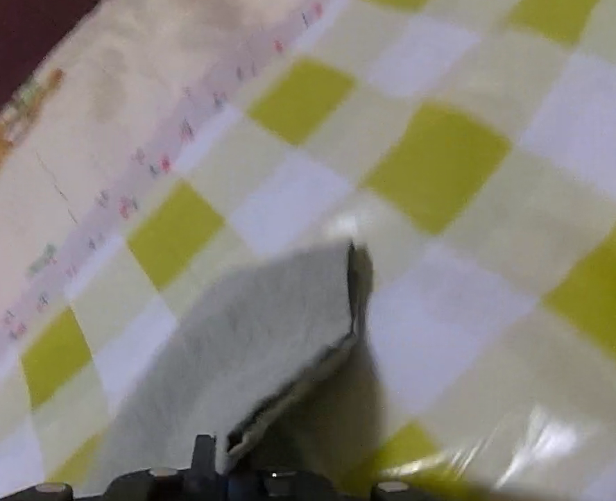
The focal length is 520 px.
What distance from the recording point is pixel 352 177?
0.240 meters

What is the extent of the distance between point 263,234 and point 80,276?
5.84 inches

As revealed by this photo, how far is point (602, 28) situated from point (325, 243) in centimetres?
16.5

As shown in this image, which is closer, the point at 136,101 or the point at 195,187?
the point at 195,187

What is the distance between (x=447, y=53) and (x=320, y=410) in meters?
0.187

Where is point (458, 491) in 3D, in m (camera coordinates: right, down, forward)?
(0.045, 0.065, 0.130)

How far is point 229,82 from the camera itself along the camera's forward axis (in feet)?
1.122

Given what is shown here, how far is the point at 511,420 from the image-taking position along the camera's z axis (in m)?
0.136

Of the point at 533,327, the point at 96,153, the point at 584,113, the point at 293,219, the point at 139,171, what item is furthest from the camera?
the point at 96,153

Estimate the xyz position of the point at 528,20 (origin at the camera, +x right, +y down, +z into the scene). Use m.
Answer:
(0.110, -0.113, 0.218)

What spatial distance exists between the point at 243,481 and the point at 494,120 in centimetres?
18.0

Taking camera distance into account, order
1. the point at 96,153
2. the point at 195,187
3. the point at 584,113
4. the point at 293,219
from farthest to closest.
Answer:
the point at 96,153, the point at 195,187, the point at 293,219, the point at 584,113

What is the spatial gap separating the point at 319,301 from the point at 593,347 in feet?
0.303

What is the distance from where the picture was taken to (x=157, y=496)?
84 millimetres

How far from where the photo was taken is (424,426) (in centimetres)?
14.9

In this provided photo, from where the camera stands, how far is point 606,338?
0.440 feet

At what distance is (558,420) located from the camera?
0.127 metres

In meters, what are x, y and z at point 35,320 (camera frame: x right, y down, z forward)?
(-0.188, 0.046, 0.321)

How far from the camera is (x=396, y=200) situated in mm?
218

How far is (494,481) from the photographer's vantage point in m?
0.126

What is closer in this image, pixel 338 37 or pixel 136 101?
pixel 338 37

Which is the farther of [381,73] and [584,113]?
[381,73]

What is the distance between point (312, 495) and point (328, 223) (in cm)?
15.8
